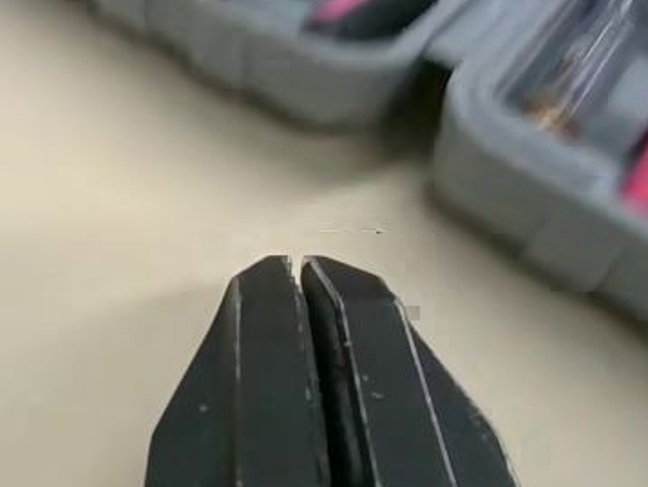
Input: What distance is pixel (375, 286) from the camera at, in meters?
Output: roughly 0.084 meters
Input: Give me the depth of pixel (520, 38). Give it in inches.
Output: roughly 5.7 inches
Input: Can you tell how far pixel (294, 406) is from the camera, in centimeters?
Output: roughly 6.2 centimeters
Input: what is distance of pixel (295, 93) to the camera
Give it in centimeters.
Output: roughly 13.4 centimeters
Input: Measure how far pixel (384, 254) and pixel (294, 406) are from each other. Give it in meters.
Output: roughly 0.064 meters
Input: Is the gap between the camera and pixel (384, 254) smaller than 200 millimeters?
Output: yes
